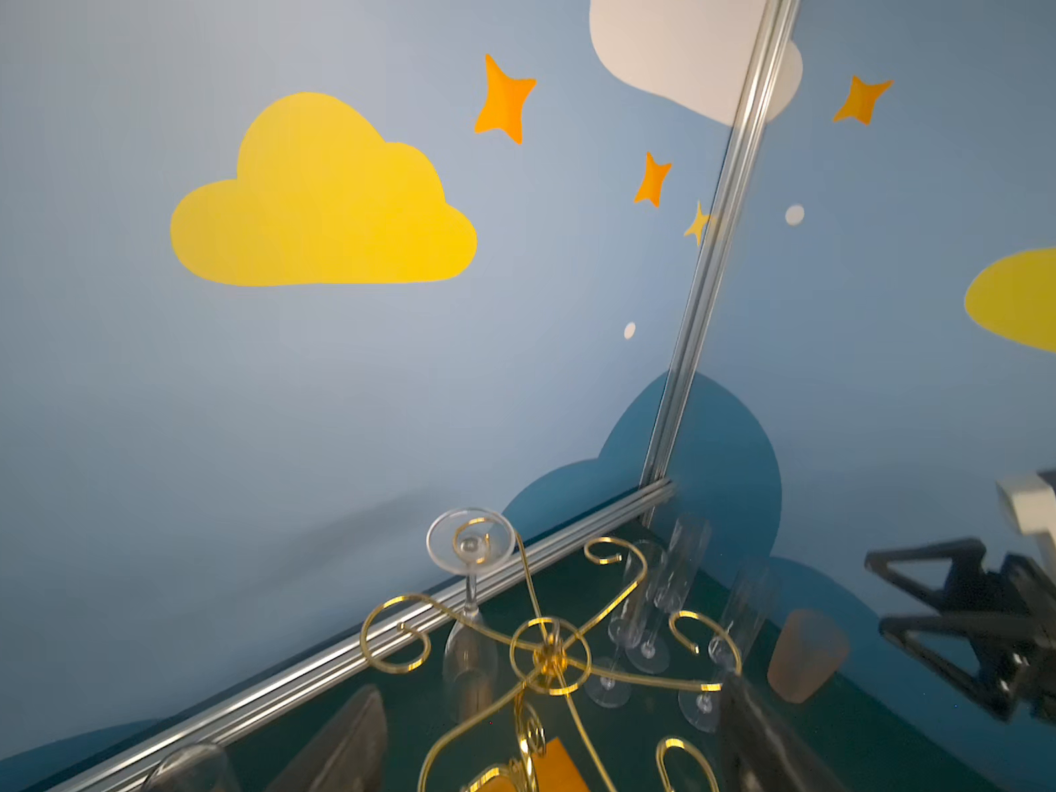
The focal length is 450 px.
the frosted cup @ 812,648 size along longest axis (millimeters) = 124
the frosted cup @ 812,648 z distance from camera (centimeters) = 61.1
